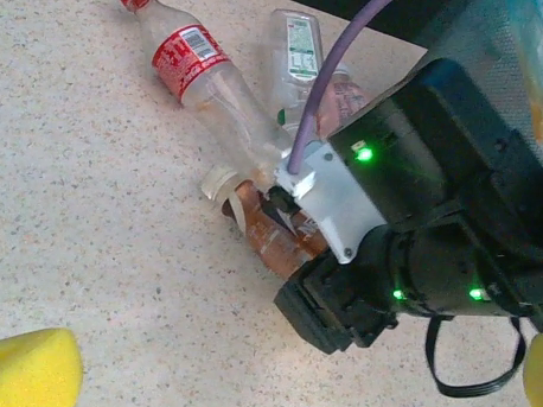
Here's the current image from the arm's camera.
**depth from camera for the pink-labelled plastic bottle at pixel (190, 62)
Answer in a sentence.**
In this image, the depth of the pink-labelled plastic bottle at pixel (190, 62) is roughly 40 cm.

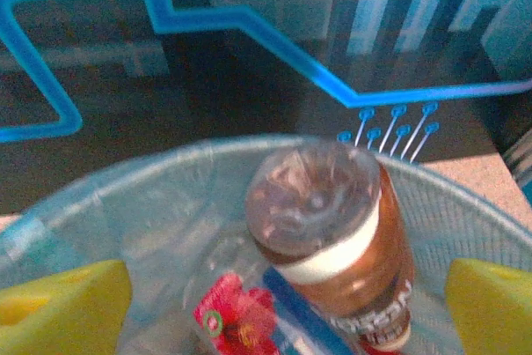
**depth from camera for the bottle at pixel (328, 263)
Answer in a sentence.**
In this image, the depth of the bottle at pixel (328, 263) is roughly 11 cm.

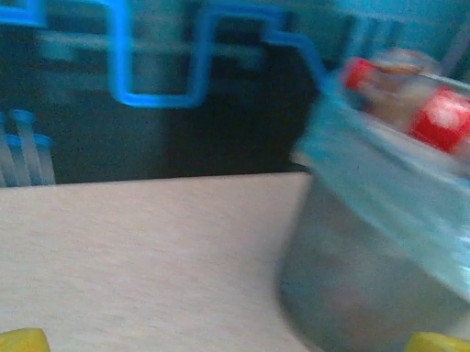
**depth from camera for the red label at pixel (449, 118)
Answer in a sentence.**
In this image, the depth of the red label at pixel (449, 118) is roughly 31 cm.

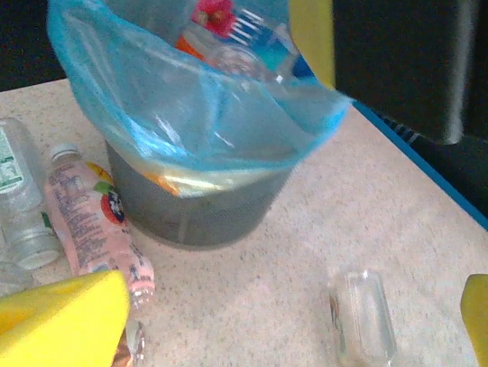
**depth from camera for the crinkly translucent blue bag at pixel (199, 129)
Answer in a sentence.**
In this image, the depth of the crinkly translucent blue bag at pixel (199, 129) is roughly 23 cm.

